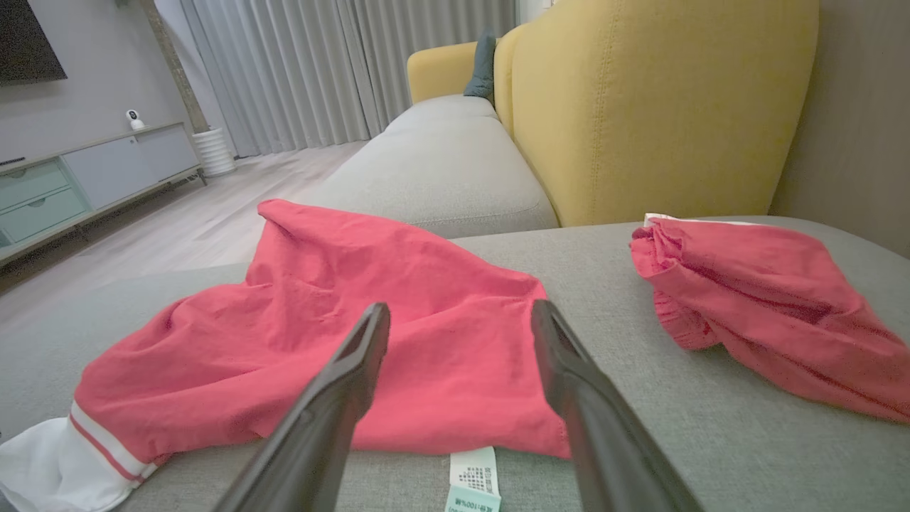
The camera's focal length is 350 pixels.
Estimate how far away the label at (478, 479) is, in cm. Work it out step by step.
True size ≈ 2.6 cm
Endpoints: (449, 479), (498, 479)
Size in the image = 498 − 449 = 49 px
Distance = focal length × true size ÷ size in the image = 350 × 2.6 ÷ 49 = 18.6 cm
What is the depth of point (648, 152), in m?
0.489
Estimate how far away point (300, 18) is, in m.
3.067
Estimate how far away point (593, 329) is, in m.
0.262
